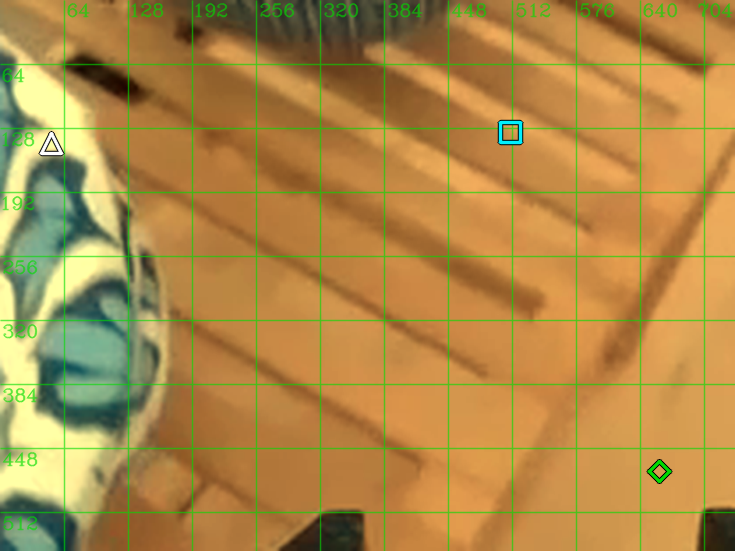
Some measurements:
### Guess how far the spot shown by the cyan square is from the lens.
30.9 cm

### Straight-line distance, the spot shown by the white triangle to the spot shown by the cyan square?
14.6 cm

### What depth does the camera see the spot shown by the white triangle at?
19.6 cm

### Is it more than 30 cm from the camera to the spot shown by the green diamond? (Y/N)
Y

